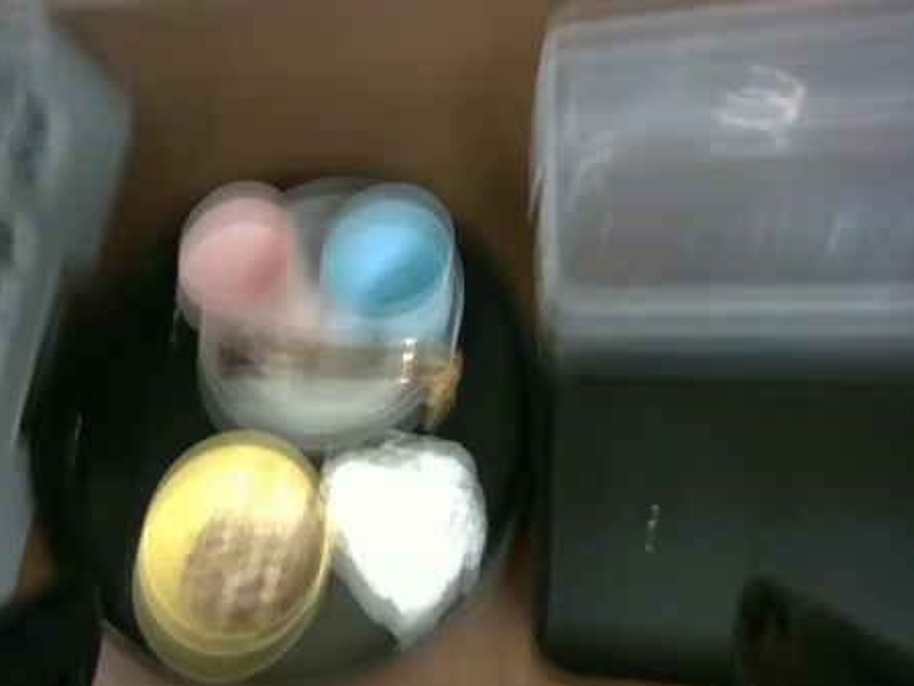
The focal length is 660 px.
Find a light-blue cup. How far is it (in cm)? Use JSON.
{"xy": [387, 251], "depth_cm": 40.0}
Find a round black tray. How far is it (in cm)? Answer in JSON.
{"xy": [117, 410], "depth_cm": 48.6}
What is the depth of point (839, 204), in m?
0.429
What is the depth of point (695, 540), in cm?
38.5
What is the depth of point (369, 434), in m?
0.433
